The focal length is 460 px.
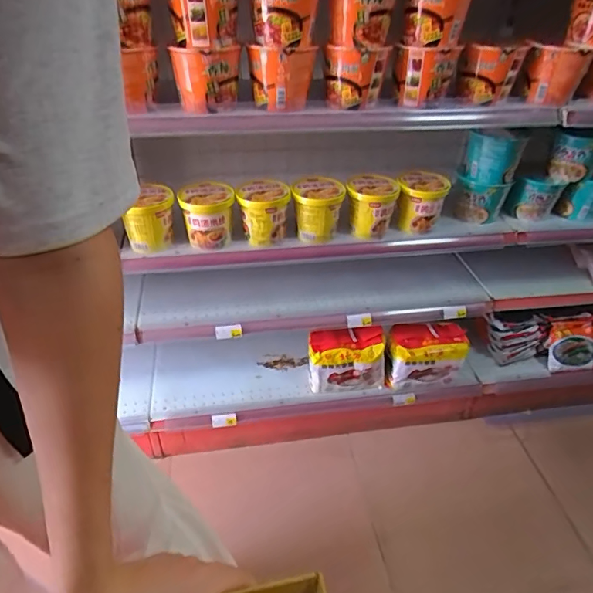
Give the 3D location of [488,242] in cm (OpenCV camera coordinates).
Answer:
(41.8, -11.9, 100.9)

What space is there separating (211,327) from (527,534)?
94.5 centimetres

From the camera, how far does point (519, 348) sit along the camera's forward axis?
1.31 metres

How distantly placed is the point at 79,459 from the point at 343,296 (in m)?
0.91

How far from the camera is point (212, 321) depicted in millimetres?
1092

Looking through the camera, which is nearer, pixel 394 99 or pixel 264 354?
pixel 394 99

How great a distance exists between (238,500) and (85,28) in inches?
44.26

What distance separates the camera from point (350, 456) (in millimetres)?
1241

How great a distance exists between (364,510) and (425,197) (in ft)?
2.49

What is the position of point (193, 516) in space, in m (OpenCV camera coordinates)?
(-0.185, 0.395, 0.832)

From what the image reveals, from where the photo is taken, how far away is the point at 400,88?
0.87 metres

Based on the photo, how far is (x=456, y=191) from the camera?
108.9cm

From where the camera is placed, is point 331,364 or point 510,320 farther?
point 510,320

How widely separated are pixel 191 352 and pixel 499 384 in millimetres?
855

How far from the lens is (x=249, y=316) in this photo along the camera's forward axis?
3.652 feet

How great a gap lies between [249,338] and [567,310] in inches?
34.15

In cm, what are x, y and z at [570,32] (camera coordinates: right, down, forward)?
(50.9, -48.9, 85.9)

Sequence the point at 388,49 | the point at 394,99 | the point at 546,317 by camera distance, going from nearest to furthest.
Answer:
the point at 388,49
the point at 394,99
the point at 546,317

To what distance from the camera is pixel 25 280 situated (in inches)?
10.53

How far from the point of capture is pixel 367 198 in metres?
0.96

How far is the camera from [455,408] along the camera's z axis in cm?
126.4

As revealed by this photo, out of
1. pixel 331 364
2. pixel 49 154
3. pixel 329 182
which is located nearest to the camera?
pixel 49 154

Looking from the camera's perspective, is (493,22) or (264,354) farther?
(264,354)
